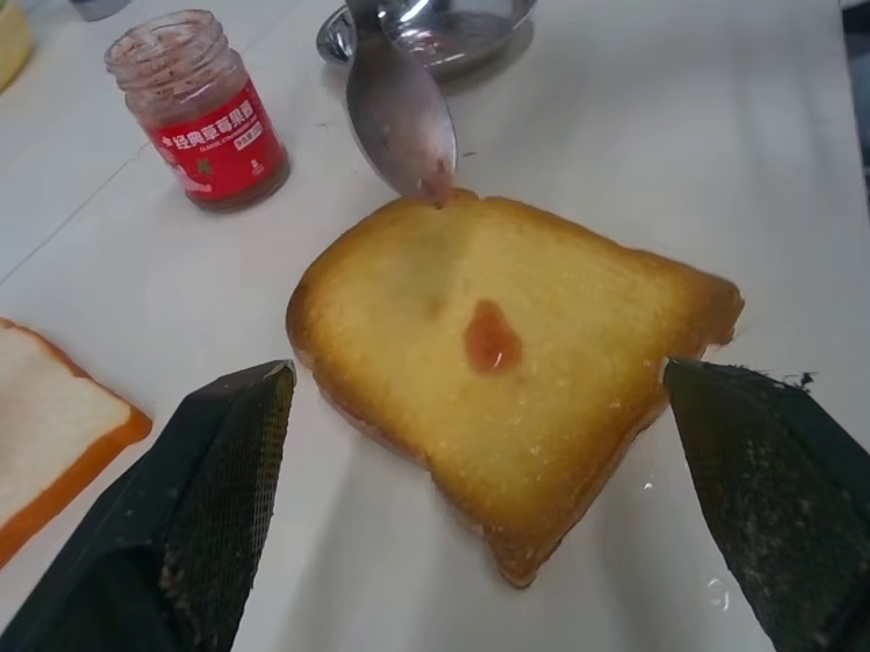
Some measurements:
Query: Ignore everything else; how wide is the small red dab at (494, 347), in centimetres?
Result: Around 1.6 cm.
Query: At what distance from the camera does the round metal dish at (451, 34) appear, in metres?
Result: Around 0.344 m.
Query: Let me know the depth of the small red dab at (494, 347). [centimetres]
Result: Around 16.7 cm.
